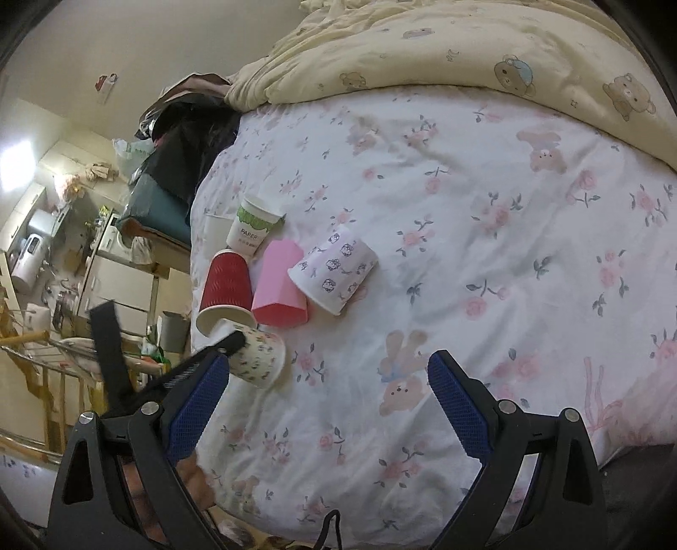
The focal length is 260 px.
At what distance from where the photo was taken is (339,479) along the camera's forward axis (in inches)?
7.87

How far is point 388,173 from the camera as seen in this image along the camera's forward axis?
1.019 feet

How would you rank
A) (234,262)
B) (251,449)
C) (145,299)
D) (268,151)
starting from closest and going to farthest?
(251,449)
(234,262)
(268,151)
(145,299)

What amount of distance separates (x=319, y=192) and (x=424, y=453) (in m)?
0.363

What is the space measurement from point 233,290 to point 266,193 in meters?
0.225

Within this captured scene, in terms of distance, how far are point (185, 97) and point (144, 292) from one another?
7.099 ft

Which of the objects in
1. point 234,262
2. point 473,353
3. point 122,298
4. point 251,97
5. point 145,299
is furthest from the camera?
point 145,299

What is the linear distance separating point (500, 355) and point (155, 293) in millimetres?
2964

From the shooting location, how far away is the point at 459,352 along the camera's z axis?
19.4 cm

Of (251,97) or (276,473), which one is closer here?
(276,473)

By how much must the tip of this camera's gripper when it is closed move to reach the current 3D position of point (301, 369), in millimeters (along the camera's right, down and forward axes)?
(-32, 67, 166)

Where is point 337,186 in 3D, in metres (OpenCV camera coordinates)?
(0.013, -0.138, 0.363)

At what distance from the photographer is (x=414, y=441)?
0.598ft

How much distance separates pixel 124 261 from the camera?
216.5cm

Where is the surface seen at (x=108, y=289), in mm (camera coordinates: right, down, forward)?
(-2172, 76, 1911)

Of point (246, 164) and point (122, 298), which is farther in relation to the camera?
point (122, 298)

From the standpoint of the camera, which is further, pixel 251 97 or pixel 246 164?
pixel 251 97

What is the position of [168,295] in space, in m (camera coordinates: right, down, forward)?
(-1.441, 0.126, 2.047)

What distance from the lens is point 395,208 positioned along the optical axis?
0.943ft

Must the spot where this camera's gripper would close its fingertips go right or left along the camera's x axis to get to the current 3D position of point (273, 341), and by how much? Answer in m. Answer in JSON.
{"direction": "left", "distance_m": 0.062}

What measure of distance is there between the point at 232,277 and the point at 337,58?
1.459ft

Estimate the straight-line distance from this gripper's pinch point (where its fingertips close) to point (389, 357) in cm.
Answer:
12.4

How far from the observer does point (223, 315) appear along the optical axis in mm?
328

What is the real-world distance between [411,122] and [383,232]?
6.65 inches

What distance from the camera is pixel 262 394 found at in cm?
31.3

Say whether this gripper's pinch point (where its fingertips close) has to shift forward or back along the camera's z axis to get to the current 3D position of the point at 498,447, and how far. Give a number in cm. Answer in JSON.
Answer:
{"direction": "back", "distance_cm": 7.9}

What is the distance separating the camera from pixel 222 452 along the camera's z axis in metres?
0.301
